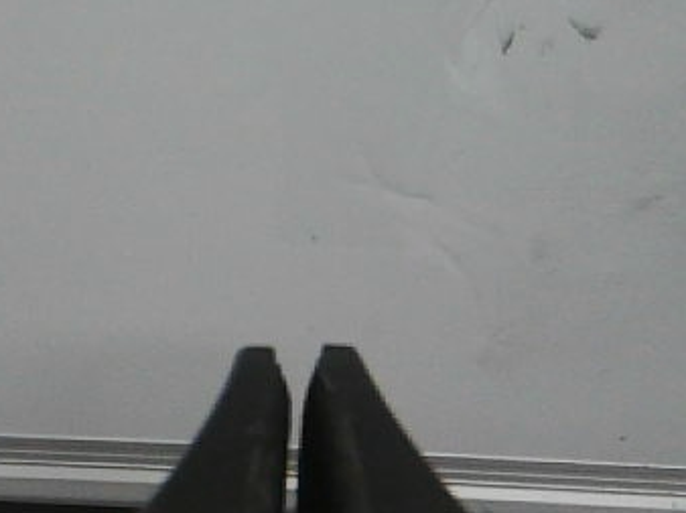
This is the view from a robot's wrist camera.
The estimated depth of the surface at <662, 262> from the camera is 242 millimeters.
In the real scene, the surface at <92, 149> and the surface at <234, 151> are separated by 34 millimeters, point to point.
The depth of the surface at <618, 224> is 238 millimeters.
